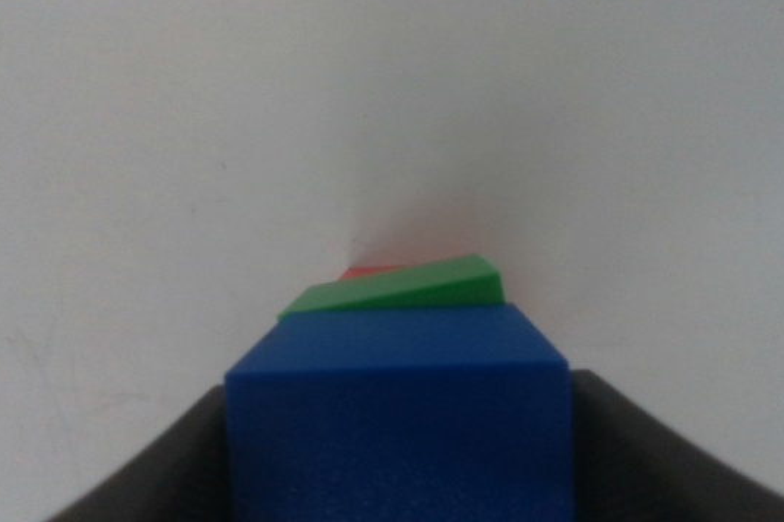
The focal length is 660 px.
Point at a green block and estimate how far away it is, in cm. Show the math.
Location: (457, 281)
Edge pixels: (304, 291), (498, 278)
Apparent span = √((498 - 304)² + (291 - 278)²) = 194 px
Physical span ≈ 5.5 cm
Distance from the camera = focal length × physical span / apparent span = 660 × 5.5 / 194 = 18.7 cm
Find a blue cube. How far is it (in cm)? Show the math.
Location: (398, 411)
Edge pixels: (227, 418), (569, 412)
Apparent span = √((569 - 227)² + (418 - 412)²) = 342 px
Physical span ≈ 5.3 cm
Distance from the camera = focal length × physical span / apparent span = 660 × 5.3 / 342 = 10.2 cm
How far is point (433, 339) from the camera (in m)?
0.119
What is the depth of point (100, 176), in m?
0.231
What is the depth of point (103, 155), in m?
0.231
